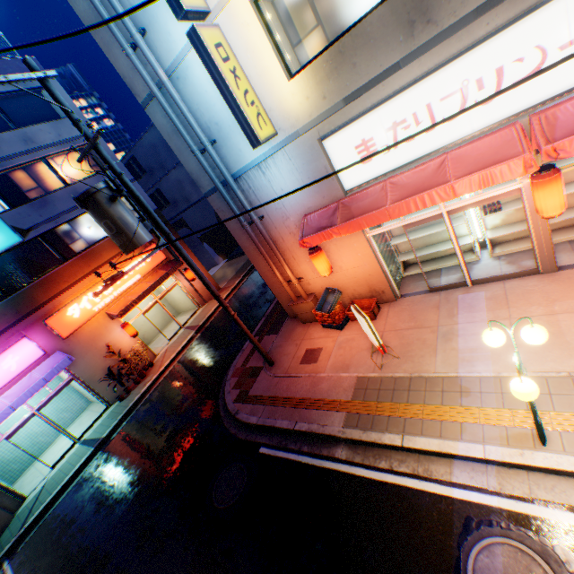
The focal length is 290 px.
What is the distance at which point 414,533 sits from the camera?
466 cm

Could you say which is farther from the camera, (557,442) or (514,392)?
(557,442)

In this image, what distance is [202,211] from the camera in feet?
79.3

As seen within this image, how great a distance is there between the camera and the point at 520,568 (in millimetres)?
3816

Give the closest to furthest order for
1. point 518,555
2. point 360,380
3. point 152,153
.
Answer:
point 518,555 → point 360,380 → point 152,153

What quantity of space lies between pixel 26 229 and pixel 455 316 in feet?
57.8

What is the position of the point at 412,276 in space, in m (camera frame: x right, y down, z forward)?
(4.28, -0.35, 9.81)

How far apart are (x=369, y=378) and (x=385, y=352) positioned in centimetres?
82

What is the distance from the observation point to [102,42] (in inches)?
309

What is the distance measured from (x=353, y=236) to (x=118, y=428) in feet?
42.7

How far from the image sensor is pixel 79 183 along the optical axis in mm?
15211

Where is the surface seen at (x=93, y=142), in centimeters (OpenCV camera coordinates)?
(-450, -337, 668)

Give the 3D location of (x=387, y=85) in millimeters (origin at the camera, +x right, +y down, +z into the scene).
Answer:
(2063, -4155, 5922)

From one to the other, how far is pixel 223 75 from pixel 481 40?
4.99 meters

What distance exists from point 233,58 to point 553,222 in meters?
8.89

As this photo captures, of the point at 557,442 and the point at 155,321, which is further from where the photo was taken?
the point at 155,321

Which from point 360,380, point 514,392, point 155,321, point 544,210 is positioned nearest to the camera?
point 514,392

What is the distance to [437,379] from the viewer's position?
249 inches

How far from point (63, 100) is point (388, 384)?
1004cm

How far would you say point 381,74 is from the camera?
19.2ft

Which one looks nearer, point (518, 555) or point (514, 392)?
point (514, 392)

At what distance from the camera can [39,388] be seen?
12016 mm

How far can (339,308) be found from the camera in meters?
9.45
